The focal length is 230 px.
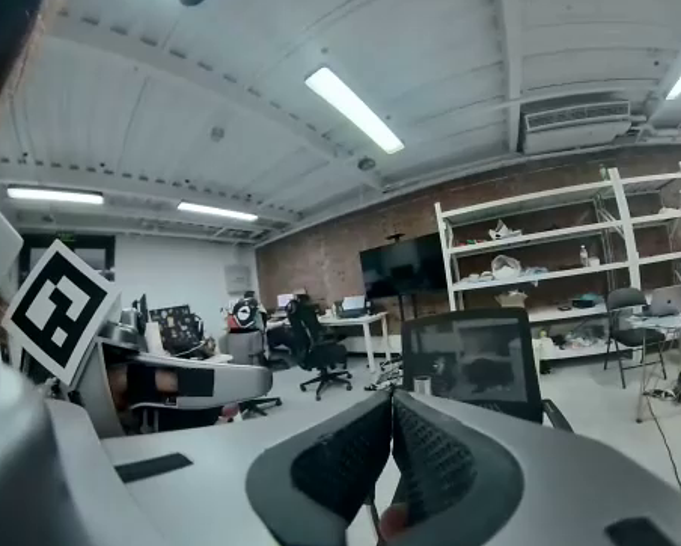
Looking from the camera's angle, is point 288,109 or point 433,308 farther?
point 433,308

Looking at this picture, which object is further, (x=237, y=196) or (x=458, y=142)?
(x=237, y=196)

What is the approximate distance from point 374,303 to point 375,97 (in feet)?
9.607

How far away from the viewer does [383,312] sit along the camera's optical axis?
3.493m

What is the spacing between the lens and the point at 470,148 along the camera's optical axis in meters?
2.773

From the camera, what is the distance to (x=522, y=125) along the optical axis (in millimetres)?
1935

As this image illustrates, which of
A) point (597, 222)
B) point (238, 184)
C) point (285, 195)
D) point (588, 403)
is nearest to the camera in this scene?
point (588, 403)

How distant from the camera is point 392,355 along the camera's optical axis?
3512 mm

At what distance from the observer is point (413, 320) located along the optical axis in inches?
34.45

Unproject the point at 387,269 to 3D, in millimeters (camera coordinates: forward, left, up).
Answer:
(3191, -668, 55)

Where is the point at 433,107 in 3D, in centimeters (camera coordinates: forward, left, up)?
(207.3, -93.2, 185.3)

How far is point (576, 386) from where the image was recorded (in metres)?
1.211

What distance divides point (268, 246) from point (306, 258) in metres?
1.431

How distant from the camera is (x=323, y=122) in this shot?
2.367m

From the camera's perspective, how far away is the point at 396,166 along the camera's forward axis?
132.41 inches

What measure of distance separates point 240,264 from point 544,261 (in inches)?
245.05

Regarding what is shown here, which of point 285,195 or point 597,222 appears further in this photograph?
point 285,195

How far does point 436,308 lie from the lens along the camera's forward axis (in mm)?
3054

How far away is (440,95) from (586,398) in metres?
3.199

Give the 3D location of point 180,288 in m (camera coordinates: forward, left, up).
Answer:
(4.599, 3.450, -0.304)

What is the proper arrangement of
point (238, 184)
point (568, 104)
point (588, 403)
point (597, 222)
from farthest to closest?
point (238, 184), point (597, 222), point (568, 104), point (588, 403)

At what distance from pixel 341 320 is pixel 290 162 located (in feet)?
7.774

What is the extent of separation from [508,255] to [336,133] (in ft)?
8.860
